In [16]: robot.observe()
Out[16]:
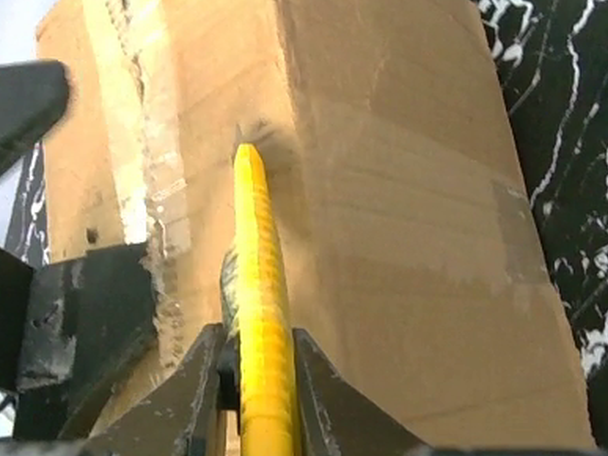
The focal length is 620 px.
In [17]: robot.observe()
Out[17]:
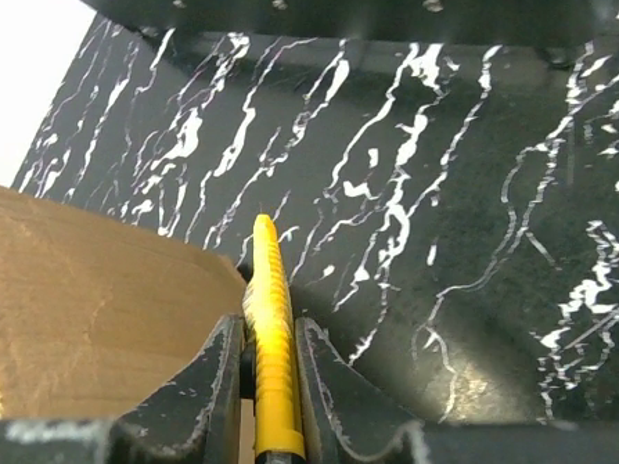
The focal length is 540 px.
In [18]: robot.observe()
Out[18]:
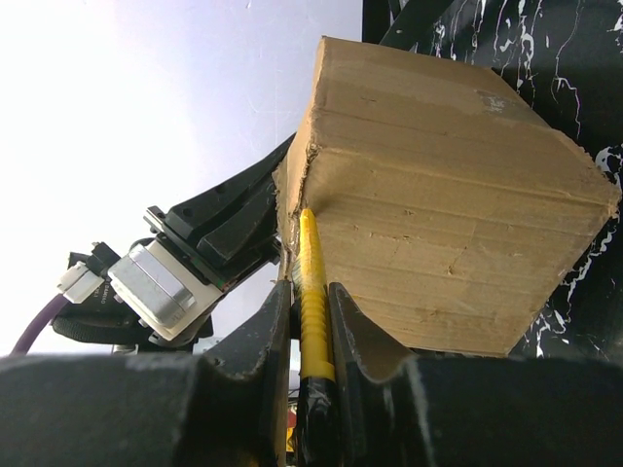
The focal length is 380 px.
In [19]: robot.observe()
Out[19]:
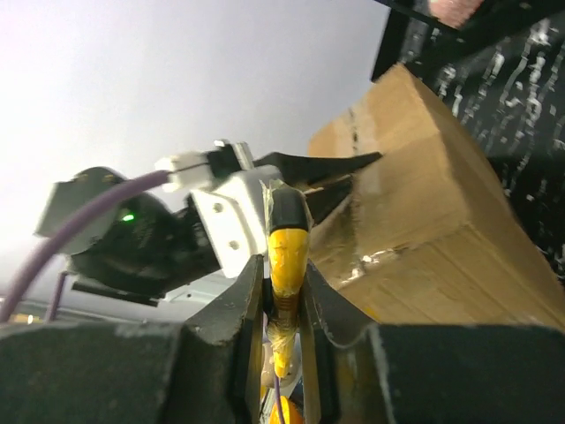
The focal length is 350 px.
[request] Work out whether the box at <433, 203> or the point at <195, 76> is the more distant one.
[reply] The point at <195, 76>.
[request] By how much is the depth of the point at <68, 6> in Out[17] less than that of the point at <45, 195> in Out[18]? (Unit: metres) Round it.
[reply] 0.19 m.
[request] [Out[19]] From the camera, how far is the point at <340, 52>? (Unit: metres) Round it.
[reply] About 0.82 m.
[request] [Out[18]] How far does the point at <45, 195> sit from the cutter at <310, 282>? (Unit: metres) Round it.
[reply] About 0.86 m.
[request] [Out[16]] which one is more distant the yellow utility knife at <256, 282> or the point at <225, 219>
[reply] The point at <225, 219>.
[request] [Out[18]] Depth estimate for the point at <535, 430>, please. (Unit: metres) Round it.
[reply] About 0.03 m.
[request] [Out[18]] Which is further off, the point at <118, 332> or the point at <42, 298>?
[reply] The point at <42, 298>.
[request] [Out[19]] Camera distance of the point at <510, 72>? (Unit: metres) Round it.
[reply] About 0.43 m.
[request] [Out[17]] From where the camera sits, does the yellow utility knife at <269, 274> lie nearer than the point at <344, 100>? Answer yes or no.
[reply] Yes.
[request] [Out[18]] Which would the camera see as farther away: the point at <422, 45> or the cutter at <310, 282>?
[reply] The point at <422, 45>.
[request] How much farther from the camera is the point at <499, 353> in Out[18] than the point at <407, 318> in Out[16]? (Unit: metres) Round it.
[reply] 0.09 m.
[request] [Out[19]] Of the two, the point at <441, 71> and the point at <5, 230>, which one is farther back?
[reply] The point at <5, 230>.
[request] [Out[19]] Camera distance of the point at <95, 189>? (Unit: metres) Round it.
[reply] About 0.23 m.
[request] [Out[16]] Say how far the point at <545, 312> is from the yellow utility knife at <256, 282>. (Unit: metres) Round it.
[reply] About 0.20 m.
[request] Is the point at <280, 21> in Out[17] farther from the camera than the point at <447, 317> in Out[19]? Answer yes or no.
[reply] Yes.
